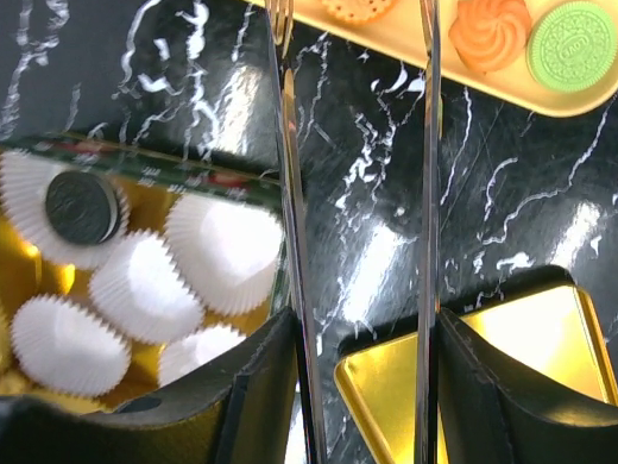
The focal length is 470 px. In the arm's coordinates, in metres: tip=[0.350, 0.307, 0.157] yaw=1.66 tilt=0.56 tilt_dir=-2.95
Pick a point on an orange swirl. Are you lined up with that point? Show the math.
Orange swirl: pixel (490, 30)
Where the gripper would land: (382, 213)
Offset right in the image ≈ 0.055 m
Offset up in the image ≈ 0.100 m
Image right, in the arm's axes = (cos(yaw), sin(yaw)) = (cos(1.66), sin(1.66)) = (-0.089, 0.996)
Image up, in the arm's axes = (-sin(yaw), cos(yaw)) = (-0.996, -0.089)
Move = offset right · image right + offset up · image up = 0.055 · (-0.089, 0.996) + 0.100 · (-0.996, -0.089) = (-0.104, 0.046) m
Goal = tip + move = (0.350, 0.307) + (-0.104, 0.046) = (0.246, 0.353) m
Length of the move = √((-0.104)² + 0.046²) = 0.114 m
Lined up (within 0.02 m)? 0.114 ≥ 0.02, so no
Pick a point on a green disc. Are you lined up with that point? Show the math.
Green disc: pixel (574, 39)
Where the gripper would land: (382, 213)
Offset right in the image ≈ 0.100 m
Offset up in the image ≈ 0.096 m
Image right, in the arm's axes = (cos(yaw), sin(yaw)) = (cos(1.66), sin(1.66)) = (-0.089, 0.996)
Image up, in the arm's axes = (-sin(yaw), cos(yaw)) = (-0.996, -0.089)
Move = offset right · image right + offset up · image up = 0.100 · (-0.089, 0.996) + 0.096 · (-0.996, -0.089) = (-0.105, 0.091) m
Goal = tip + move = (0.350, 0.307) + (-0.105, 0.091) = (0.245, 0.398) m
Length of the move = √((-0.105)² + 0.091²) = 0.139 m
Lined up (within 0.02 m)? 0.139 ≥ 0.02, so no
